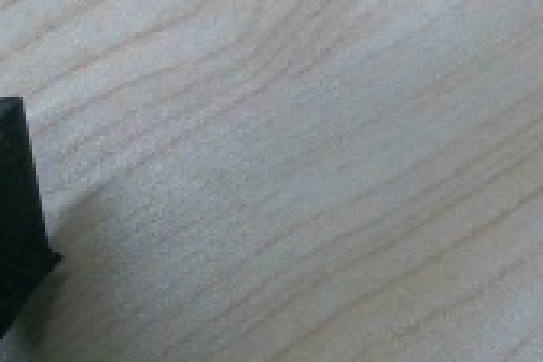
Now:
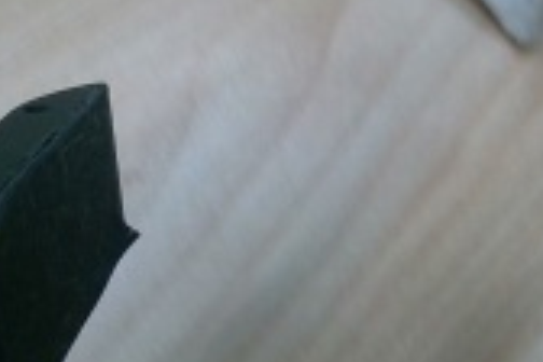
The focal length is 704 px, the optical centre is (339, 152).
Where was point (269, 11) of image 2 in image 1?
out of view
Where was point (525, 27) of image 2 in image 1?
out of view
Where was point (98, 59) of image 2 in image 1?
out of view
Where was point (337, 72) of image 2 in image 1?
out of view
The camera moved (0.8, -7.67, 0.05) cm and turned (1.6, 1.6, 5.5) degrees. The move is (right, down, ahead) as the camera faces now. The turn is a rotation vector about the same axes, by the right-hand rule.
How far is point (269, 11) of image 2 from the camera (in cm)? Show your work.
Match in image 1: out of view, so can't triangulate
Depth ≈ 15.2 cm
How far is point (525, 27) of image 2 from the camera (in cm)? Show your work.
Match in image 1: out of view, so can't triangulate
Depth ≈ 14.9 cm
